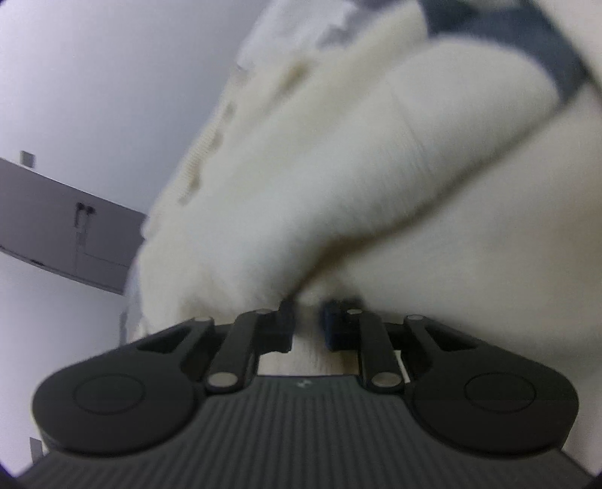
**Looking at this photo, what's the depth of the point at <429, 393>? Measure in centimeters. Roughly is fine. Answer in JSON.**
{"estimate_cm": 5}

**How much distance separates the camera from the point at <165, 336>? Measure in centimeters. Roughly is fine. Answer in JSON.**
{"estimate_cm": 7}

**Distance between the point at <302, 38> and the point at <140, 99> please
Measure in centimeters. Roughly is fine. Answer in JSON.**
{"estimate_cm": 87}

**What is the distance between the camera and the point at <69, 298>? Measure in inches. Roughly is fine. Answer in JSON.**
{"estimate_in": 56}

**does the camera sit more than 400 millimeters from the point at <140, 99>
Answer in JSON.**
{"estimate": true}

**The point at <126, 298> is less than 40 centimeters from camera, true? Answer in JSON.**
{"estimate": false}

